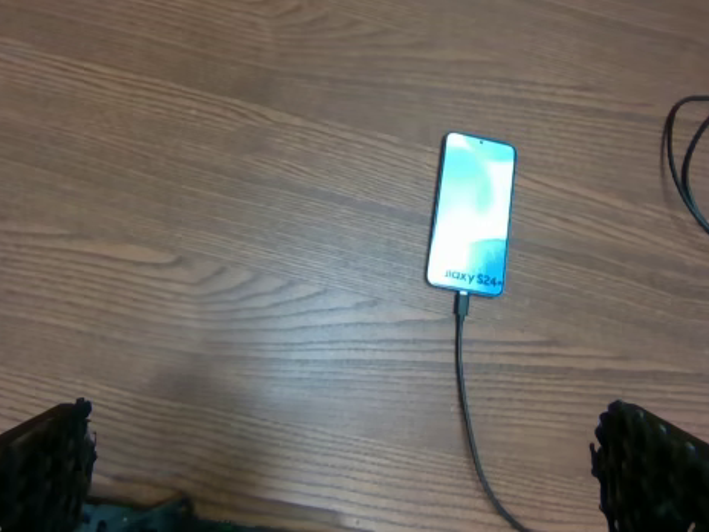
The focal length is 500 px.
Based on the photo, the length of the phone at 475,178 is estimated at 15 cm.
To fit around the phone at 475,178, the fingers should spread 7 cm.
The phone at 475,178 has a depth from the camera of 49 cm.
